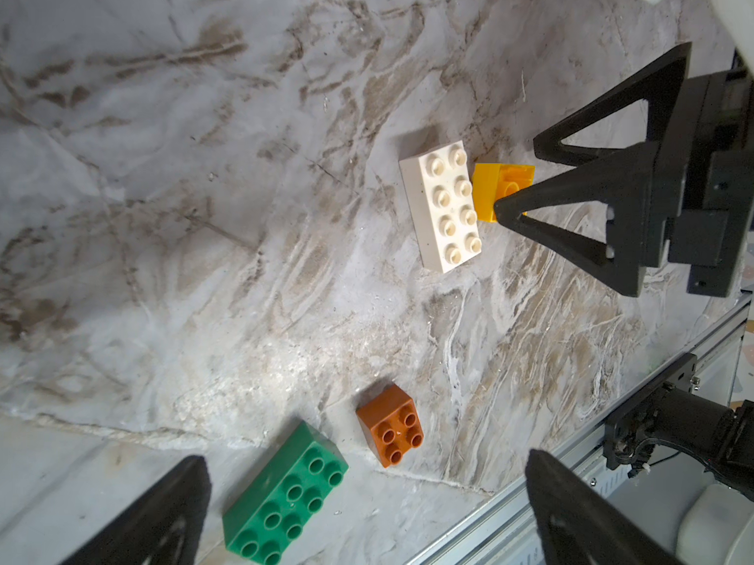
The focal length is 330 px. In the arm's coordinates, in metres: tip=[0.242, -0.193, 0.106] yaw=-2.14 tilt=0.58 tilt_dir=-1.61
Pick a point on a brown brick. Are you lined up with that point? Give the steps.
Brown brick: pixel (388, 424)
Where the gripper would land: (279, 352)
Error right in the image: about 0.058 m
Error up in the image: about -0.047 m
Image right, in the arm's axes = (cos(yaw), sin(yaw)) = (cos(-2.14), sin(-2.14)) = (-0.539, -0.842)
Image up, in the arm's axes = (-sin(yaw), cos(yaw)) = (0.842, -0.539)
Move = error right * image right + error up * image up = 0.058 * (-0.539, -0.842) + (-0.047) * (0.842, -0.539) = (-0.071, -0.024) m
Target = tip + move = (0.242, -0.193) + (-0.071, -0.024) = (0.171, -0.217) m
Length of the move = sqrt((-0.071)^2 + (-0.024)^2) = 0.075 m
Lined up (within 0.02 m)? 0.075 >= 0.02, so no
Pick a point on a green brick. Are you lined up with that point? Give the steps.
Green brick: pixel (283, 497)
Where the gripper would land: (279, 352)
Error right in the image: about -0.006 m
Error up in the image: about -0.069 m
Image right, in the arm's axes = (cos(yaw), sin(yaw)) = (cos(-2.14), sin(-2.14)) = (-0.539, -0.842)
Image up, in the arm's axes = (-sin(yaw), cos(yaw)) = (0.842, -0.539)
Move = error right * image right + error up * image up = -0.006 * (-0.539, -0.842) + (-0.069) * (0.842, -0.539) = (-0.055, 0.042) m
Target = tip + move = (0.242, -0.193) + (-0.055, 0.042) = (0.187, -0.151) m
Length of the move = sqrt((-0.055)^2 + 0.042^2) = 0.069 m
Lined up (within 0.02 m)? 0.069 >= 0.02, so no
